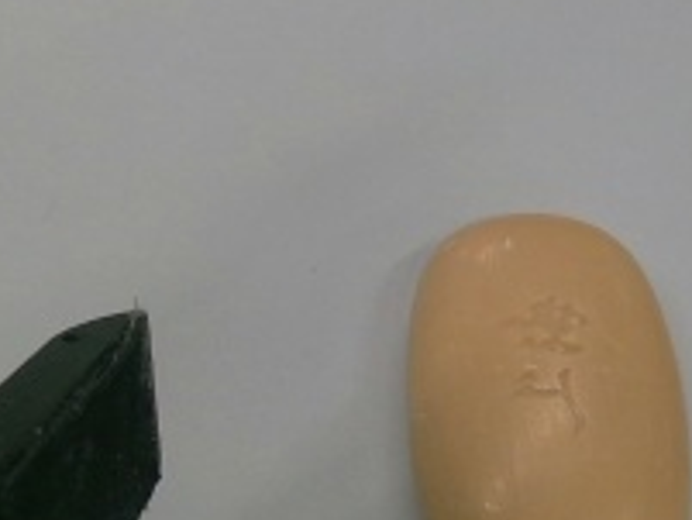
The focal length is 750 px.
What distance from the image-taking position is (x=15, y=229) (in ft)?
0.706

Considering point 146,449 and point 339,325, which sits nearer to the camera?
point 146,449

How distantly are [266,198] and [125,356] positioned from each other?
0.422 ft

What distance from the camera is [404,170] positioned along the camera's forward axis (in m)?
0.217

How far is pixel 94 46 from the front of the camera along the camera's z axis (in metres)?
0.258

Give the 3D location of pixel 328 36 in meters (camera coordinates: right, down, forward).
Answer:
(-0.006, -0.073, 0.252)

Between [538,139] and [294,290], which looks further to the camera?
[538,139]

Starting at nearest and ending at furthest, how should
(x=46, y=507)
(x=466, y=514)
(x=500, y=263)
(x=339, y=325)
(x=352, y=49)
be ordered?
(x=46, y=507) → (x=466, y=514) → (x=500, y=263) → (x=339, y=325) → (x=352, y=49)

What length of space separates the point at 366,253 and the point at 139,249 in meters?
0.063

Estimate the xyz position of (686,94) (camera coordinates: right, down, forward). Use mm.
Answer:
(102, -49, 226)

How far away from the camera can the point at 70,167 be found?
0.227 m

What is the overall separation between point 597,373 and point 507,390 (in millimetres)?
19

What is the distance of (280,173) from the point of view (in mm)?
220

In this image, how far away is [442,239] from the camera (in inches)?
7.96

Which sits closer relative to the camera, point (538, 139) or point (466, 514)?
point (466, 514)

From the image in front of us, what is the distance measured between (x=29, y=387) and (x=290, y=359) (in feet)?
0.356

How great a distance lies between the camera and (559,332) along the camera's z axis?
15.6 cm

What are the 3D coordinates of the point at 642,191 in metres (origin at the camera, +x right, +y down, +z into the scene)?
(0.082, -0.019, 0.206)

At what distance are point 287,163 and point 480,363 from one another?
0.095 meters

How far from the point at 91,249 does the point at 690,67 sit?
187 millimetres

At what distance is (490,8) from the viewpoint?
254mm

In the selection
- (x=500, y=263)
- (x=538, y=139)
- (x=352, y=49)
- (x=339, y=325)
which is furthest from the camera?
(x=352, y=49)

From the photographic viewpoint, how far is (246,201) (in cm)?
21.4
